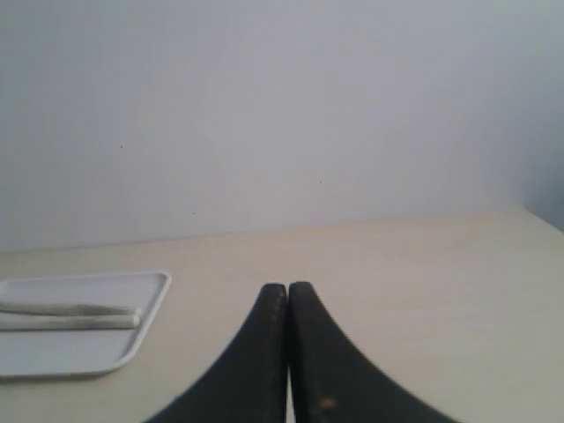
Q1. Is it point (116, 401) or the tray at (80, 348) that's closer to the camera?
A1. point (116, 401)

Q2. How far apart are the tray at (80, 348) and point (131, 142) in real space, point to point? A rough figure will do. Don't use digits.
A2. thirty centimetres

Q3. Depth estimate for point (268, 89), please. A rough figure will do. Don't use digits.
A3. sixty-two centimetres

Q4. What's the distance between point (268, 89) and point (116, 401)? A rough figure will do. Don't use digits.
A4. forty-three centimetres

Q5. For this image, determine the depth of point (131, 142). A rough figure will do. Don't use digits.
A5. sixty-four centimetres

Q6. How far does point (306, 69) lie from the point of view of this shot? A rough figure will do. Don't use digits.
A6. sixty-one centimetres

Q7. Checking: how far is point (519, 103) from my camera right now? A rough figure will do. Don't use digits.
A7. sixty-five centimetres

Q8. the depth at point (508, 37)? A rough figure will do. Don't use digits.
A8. sixty-one centimetres

